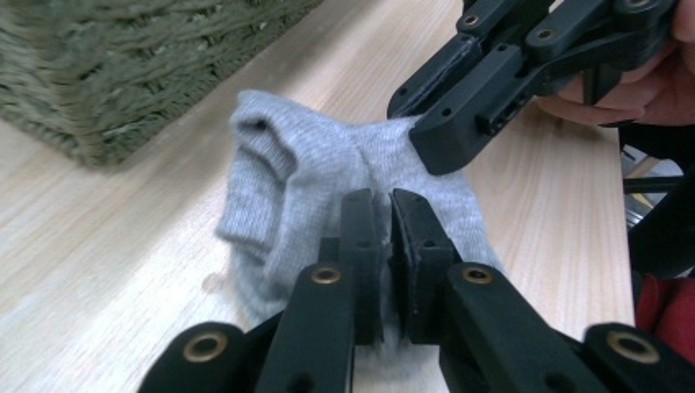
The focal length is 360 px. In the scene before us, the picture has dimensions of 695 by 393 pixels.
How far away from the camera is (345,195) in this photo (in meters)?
0.09

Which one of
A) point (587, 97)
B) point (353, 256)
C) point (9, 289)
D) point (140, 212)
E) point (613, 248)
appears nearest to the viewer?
point (353, 256)

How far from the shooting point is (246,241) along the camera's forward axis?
0.279 feet

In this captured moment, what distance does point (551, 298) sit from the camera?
141 mm

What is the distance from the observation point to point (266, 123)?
9.1 cm

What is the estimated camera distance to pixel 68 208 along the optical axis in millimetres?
108

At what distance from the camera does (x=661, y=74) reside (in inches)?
5.86

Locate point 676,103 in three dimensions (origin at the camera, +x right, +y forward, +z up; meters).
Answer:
(0.150, 0.162, 0.043)

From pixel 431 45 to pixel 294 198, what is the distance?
17.2cm

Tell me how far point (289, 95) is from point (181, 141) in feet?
0.17

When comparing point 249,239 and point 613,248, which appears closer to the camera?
point 249,239

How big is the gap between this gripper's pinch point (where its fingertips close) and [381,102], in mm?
82

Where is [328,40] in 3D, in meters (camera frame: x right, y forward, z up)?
(-0.010, 0.190, 0.084)

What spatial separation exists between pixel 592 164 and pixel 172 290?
0.709 ft

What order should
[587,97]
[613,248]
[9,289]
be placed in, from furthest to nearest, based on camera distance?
[613,248] > [587,97] > [9,289]

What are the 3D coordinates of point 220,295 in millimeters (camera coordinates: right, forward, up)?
(-38, 107, -30)

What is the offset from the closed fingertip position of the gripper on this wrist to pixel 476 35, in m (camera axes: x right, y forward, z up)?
(0.033, 0.005, 0.062)

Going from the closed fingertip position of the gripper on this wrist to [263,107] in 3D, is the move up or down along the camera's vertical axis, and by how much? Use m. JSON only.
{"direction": "up", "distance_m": 0.030}

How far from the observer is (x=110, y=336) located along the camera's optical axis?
0.09 metres

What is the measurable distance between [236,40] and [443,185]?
10.6cm

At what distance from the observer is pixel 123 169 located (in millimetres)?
120

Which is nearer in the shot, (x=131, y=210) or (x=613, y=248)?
(x=131, y=210)

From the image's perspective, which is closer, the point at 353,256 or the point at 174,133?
the point at 353,256

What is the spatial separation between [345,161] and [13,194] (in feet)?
0.33

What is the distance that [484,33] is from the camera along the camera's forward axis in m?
0.12

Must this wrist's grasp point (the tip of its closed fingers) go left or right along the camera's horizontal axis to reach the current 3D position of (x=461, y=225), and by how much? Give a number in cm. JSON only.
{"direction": "right", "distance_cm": 2.1}
